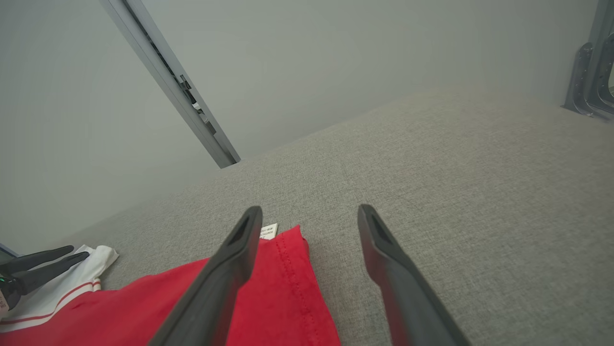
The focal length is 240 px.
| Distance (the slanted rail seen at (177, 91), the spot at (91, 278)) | 47.8 cm |
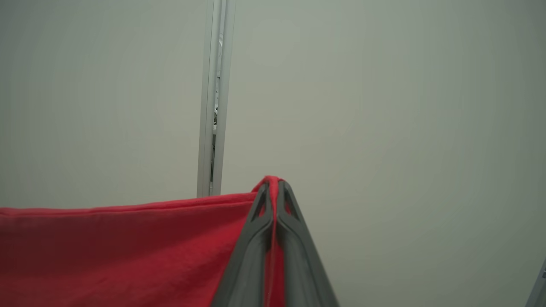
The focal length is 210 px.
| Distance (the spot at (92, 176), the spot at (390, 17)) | 99.4 cm |
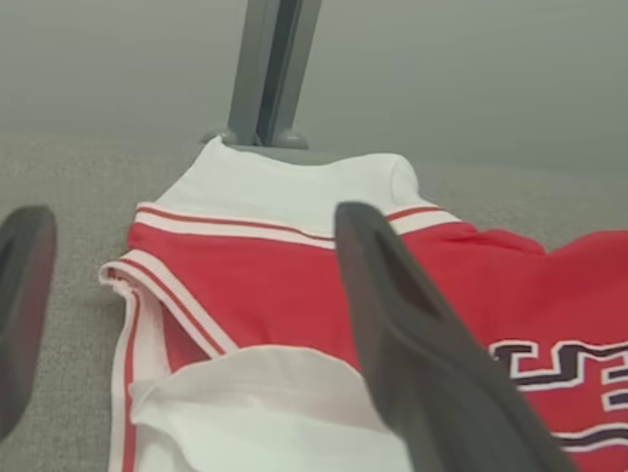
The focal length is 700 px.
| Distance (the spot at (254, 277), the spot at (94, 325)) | 6.6 cm |
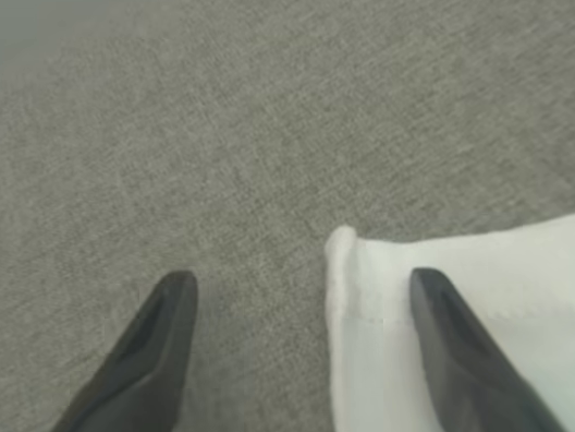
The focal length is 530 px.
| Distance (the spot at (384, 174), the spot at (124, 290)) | 5.9 cm |
